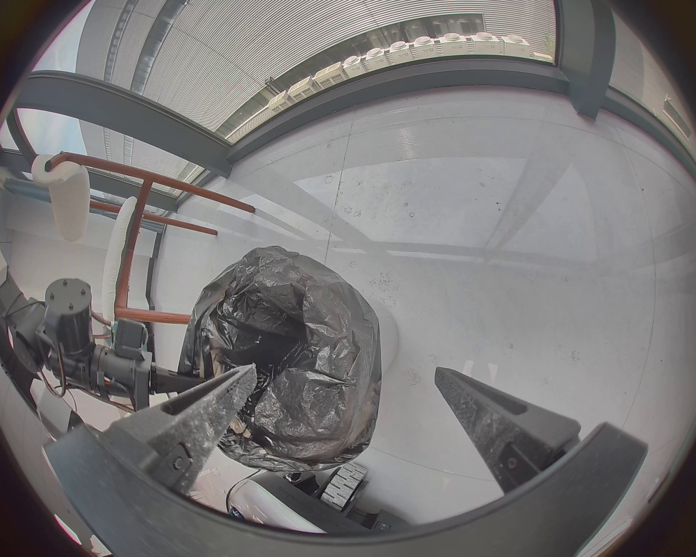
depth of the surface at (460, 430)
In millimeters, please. Approximately 262mm.
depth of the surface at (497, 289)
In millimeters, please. Approximately 271mm.
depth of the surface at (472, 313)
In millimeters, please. Approximately 289mm.
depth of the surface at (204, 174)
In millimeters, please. Approximately 994mm.
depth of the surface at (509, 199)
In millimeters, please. Approximately 267mm.
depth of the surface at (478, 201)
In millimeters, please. Approximately 298mm.
